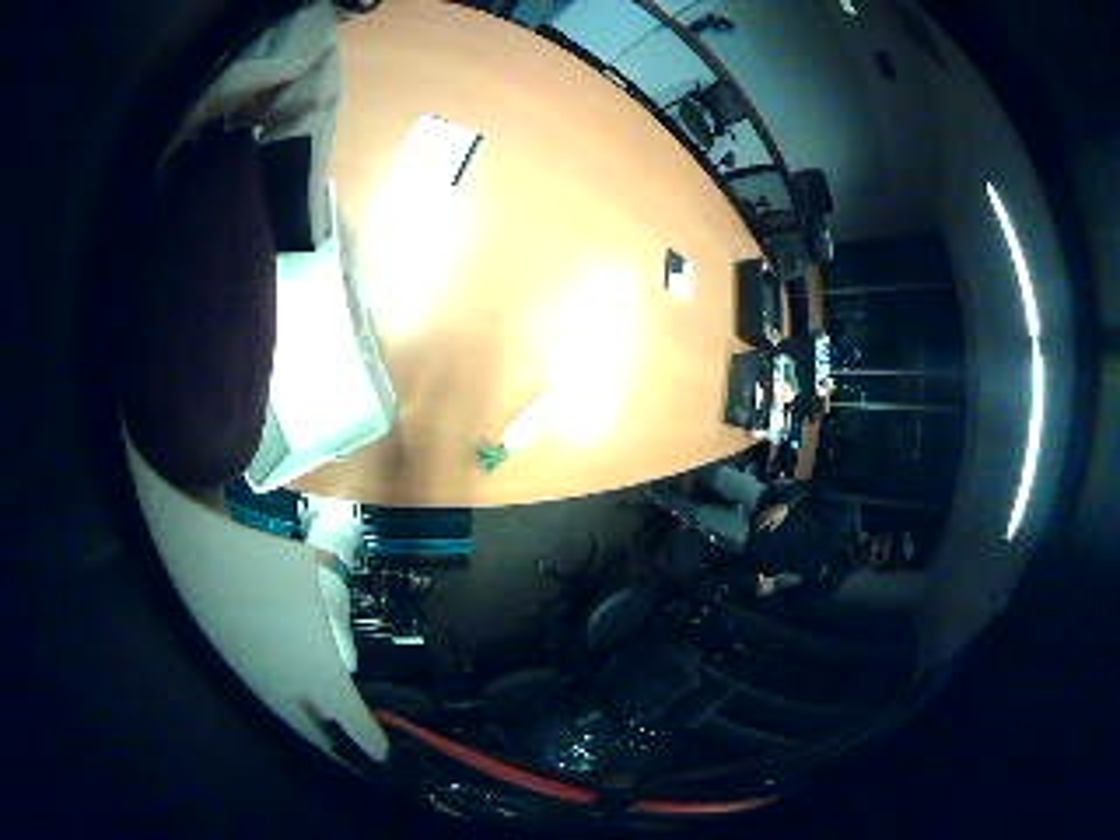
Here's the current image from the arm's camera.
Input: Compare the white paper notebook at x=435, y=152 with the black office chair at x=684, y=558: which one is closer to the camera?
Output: the white paper notebook
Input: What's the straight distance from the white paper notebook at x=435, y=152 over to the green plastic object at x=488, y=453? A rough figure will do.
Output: 640mm
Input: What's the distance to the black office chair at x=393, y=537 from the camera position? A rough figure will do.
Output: 386mm
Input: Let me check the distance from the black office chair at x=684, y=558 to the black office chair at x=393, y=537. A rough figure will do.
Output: 1773mm
